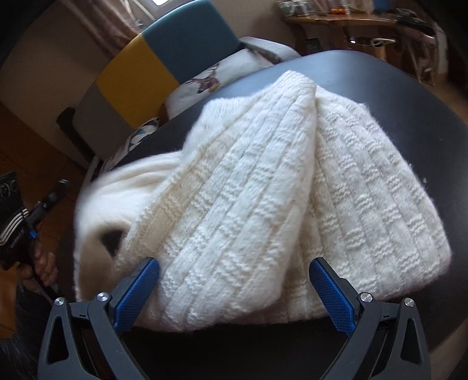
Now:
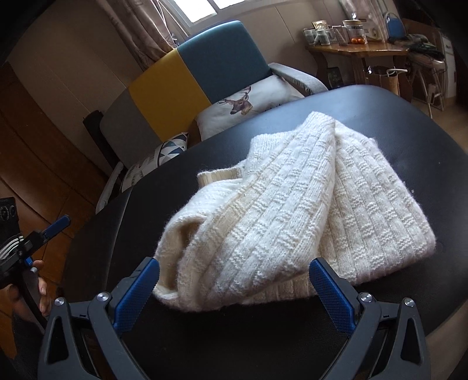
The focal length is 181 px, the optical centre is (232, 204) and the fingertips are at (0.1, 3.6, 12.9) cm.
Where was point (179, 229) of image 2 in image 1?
[98, 237]
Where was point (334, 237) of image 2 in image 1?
[305, 248]
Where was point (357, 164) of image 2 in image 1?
[343, 137]
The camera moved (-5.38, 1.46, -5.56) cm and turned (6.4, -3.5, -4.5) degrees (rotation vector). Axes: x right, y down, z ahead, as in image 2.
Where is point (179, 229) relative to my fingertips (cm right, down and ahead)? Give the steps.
Same point in image 1: (98, 237)
Lens distortion: too large to triangulate
Estimated depth ≈ 18.4 cm
Right of the camera ≈ -5.6 cm
Down from the camera ≈ 2.5 cm
From the fingertips = (right, down, depth) - fingertips = (-5.6, 2.5, 18.4) - (0.1, 3.6, 12.9) = (-5.7, -1.1, 5.5) cm
Would closing now pinch that exact spot? no
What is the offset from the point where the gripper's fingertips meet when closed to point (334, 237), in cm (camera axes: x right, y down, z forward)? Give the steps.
Same point in image 1: (305, 248)
Lens distortion: large, but it has little effect on this depth
Corrected for the turn = (305, 248) rotated by (-6.4, 3.5, 4.5) degrees = (316, 278)
Parallax in y = 278 - 237 = 41 px
Pixels from centre = 278 - 204 = 74 px
Depth = (focal length * move down - pixels from centre * move ahead) / parallax = (181 * 1.46 - 74 * (-5.56)) / 41 = (264.26 - (-411.44)) / 41 = 675.7 / 41 = 16.5 cm
Right of the camera ≈ 10.7 cm
Down from the camera ≈ 3.4 cm
From the fingertips = (right, down, depth) - fingertips = (10.7, 3.4, 16.5) - (0.1, 3.6, 12.9) = (10.6, -0.2, 3.6) cm
Would closing now pinch that exact spot? no
